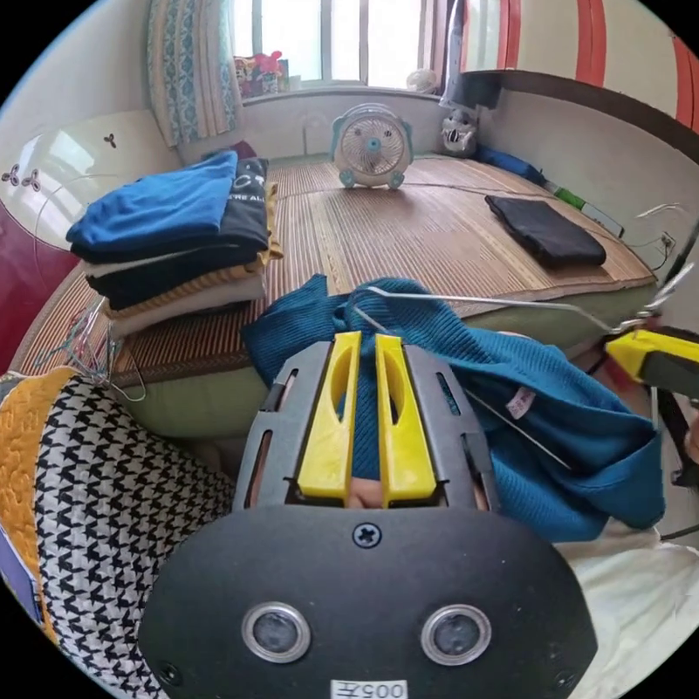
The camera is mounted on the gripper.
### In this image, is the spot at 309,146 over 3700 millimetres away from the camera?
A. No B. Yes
A. No

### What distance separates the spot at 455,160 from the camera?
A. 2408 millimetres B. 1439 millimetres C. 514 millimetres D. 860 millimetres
B. 1439 millimetres

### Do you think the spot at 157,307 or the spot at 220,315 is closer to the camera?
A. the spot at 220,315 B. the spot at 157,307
B. the spot at 157,307

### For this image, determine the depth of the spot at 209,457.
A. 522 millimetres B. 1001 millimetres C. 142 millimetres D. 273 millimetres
A. 522 millimetres

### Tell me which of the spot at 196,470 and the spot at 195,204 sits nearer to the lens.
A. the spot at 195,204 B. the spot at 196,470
A. the spot at 195,204

